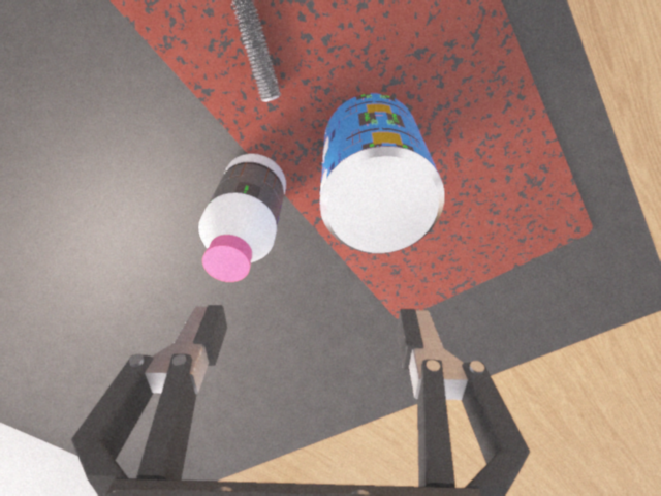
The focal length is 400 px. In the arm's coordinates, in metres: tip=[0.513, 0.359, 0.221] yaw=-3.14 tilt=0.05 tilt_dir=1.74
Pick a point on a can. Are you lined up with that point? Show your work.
Can: at (378, 177)
Going straight down, the gripper lands at: (324, 139)
Gap right in the picture ≈ 0.033 m
Gap up in the picture ≈ 0.022 m (as if seen from straight overhead; perspective puts the point's pixel below the landing spot)
Picture right, in the arm's axes = (cos(yaw), sin(yaw)) = (cos(-3.14), sin(-3.14)) = (-1.000, -0.002)
Picture up, in the arm's axes = (-sin(yaw), cos(yaw)) = (0.002, -1.000)
Move = gap right × picture right + gap up × picture up = 0.033 × (-1.000, -0.002) + 0.022 × (0.002, -1.000) = (-0.033, -0.022) m
Goal = tip + move = (0.513, 0.359) + (-0.033, -0.022) = (0.480, 0.337) m
Length of the move = √((-0.033)² + (-0.022)²) = 0.040 m
Lined up (within 0.02 m)? 0.040 ≥ 0.02, so no
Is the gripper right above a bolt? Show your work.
Bolt: at (256, 50)
Going straight down, the gripper lands at: (324, 139)
Gap right in the picture ≈ -0.046 m
Gap up in the picture ≈ 0.070 m
Picture right, in the arm's axes = (cos(yaw), sin(yaw)) = (cos(-3.14), sin(-3.14)) = (-1.000, -0.002)
Picture up, in the arm's axes = (-sin(yaw), cos(yaw)) = (0.002, -1.000)
Move = gap right × picture right + gap up × picture up = -0.046 × (-1.000, -0.002) + 0.070 × (0.002, -1.000) = (0.046, -0.070) m
Goal = tip + move = (0.513, 0.359) + (0.046, -0.070) = (0.559, 0.289) m
Length of the move = √(0.046² + (-0.070)²) = 0.084 m
Lined up (within 0.02 m)? 0.084 ≥ 0.02, so no
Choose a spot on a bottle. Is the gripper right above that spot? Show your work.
Bottle: at (242, 216)
Going straight down, the gripper lands at: (324, 139)
Gap right in the picture ≈ -0.053 m
Gap up in the picture ≈ -0.020 m
Picture right, in the arm's axes = (cos(yaw), sin(yaw)) = (cos(-3.14), sin(-3.14)) = (-1.000, -0.002)
Picture up, in the arm's axes = (-sin(yaw), cos(yaw)) = (0.002, -1.000)
Move = gap right × picture right + gap up × picture up = -0.053 × (-1.000, -0.002) + (-0.020) × (0.002, -1.000) = (0.053, 0.020) m
Goal = tip + move = (0.513, 0.359) + (0.053, 0.020) = (0.566, 0.379) m
Length of the move = √(0.053² + 0.020²) = 0.057 m
Lined up (within 0.02 m)? 0.057 ≥ 0.02, so no
